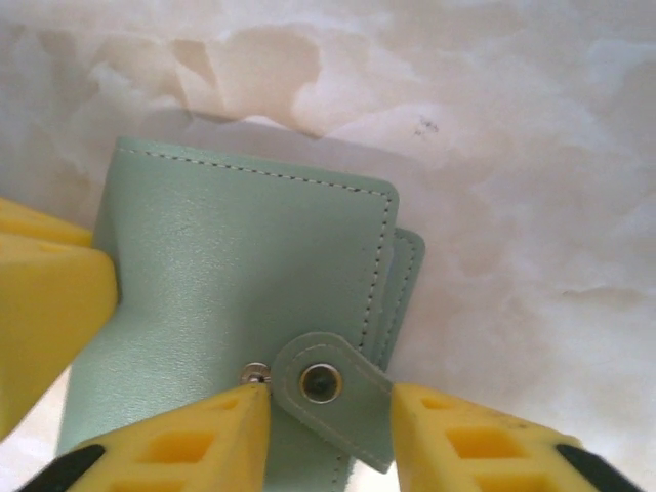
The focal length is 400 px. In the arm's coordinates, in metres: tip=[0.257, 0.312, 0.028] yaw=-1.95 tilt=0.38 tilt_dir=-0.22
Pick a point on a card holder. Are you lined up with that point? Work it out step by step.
Card holder: at (242, 255)
Spot straight below the gripper: (330, 402)
Offset right in the picture ≈ -0.021 m
Offset up in the picture ≈ 0.035 m
Picture right, in the arm's axes = (cos(yaw), sin(yaw)) = (cos(-1.95), sin(-1.95)) = (-0.370, -0.929)
Picture up, in the arm's axes = (-sin(yaw), cos(yaw)) = (0.929, -0.370)
Move = offset right × picture right + offset up × picture up = -0.021 × (-0.370, -0.929) + 0.035 × (0.929, -0.370) = (0.040, 0.007) m
New position = tip + move = (0.257, 0.312) + (0.040, 0.007) = (0.297, 0.319) m
Length of the move = √(0.040² + 0.007²) = 0.041 m
Lined up (within 0.02 m)? 0.041 ≥ 0.02, so no
